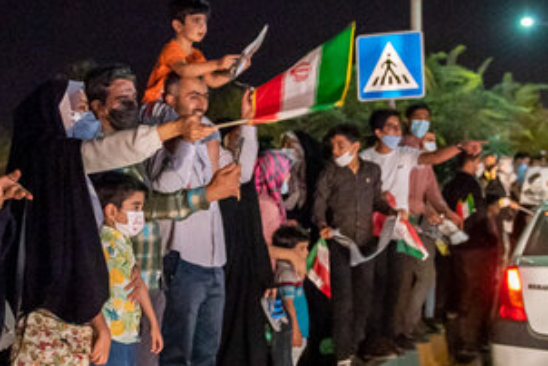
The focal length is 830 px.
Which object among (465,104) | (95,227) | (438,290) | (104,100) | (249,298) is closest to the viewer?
(95,227)

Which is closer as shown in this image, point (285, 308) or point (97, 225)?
point (97, 225)

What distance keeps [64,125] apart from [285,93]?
4.34 ft

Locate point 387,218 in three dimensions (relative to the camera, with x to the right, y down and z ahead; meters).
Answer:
(0.88, 0.28, 6.44)

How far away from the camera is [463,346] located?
8.61 metres

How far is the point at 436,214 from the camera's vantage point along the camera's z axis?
26.0ft

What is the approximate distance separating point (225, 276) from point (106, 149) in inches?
64.4

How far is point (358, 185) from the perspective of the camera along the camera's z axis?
6257 millimetres

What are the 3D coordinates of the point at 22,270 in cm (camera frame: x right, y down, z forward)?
(-100, 35, 325)

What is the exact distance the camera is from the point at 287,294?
5.22 m

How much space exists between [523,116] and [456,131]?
600 centimetres

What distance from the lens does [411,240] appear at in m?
6.63

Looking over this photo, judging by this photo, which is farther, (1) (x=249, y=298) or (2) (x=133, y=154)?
(1) (x=249, y=298)

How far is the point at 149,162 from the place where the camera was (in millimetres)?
4181

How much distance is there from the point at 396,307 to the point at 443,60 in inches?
382

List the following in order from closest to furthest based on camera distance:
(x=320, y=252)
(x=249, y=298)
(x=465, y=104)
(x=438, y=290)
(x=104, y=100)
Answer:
1. (x=104, y=100)
2. (x=249, y=298)
3. (x=320, y=252)
4. (x=438, y=290)
5. (x=465, y=104)

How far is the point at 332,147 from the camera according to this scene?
6254mm

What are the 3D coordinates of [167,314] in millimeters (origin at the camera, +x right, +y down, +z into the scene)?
(-568, 703, 4387)

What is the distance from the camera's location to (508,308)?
6225 millimetres

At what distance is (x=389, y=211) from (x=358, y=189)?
0.37 m

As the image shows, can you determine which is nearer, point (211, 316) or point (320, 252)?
point (211, 316)

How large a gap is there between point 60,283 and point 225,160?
1.85 m

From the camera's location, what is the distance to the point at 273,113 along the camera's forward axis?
4370 millimetres
